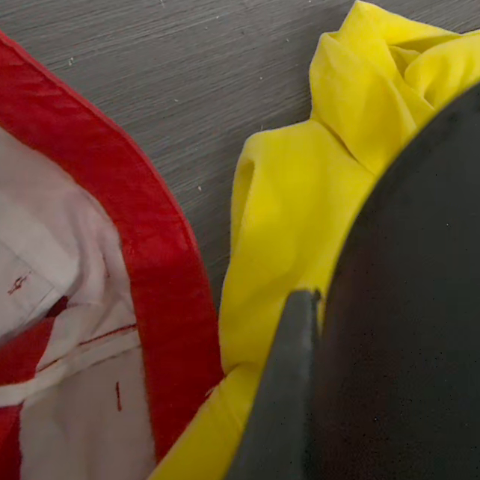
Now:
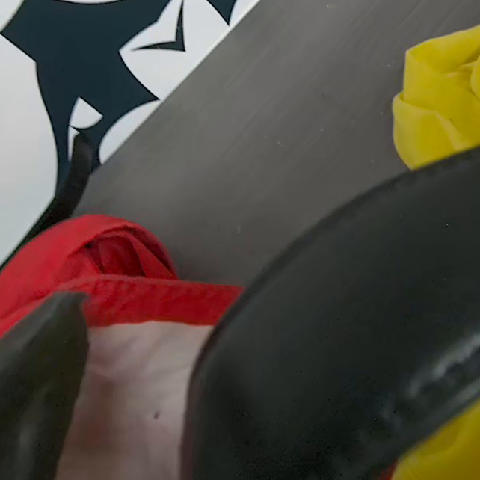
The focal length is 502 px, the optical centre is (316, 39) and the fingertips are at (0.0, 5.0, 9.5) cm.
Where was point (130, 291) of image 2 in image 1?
out of view
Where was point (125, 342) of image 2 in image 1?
out of view
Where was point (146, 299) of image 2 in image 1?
out of view
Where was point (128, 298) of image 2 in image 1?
out of view
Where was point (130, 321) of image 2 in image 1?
out of view
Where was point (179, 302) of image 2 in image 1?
[41, 105]
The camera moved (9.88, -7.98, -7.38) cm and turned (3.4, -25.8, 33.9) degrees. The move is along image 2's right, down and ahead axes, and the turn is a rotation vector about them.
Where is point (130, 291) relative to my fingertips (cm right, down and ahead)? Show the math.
Same point in image 1: out of view, so can't triangulate
Depth ≈ 29.2 cm
Right of the camera ≈ -10.8 cm
Down from the camera ≈ 13.8 cm
From the fingertips = (right, down, depth) − fingertips = (-10.8, 13.8, 29.2) − (0.0, 5.0, 9.5) = (-10.8, 8.8, 19.7) cm
Between the fingers? no
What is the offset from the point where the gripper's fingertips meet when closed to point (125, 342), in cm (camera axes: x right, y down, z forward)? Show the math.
Same point in image 1: out of view, so can't triangulate
Depth ≈ 30.5 cm
Right of the camera ≈ -11.6 cm
Down from the camera ≈ 17.3 cm
From the fingertips = (right, down, depth) − fingertips = (-11.6, 17.3, 30.5) − (0.0, 5.0, 9.5) = (-11.6, 12.3, 21.0) cm
Between the fingers? no
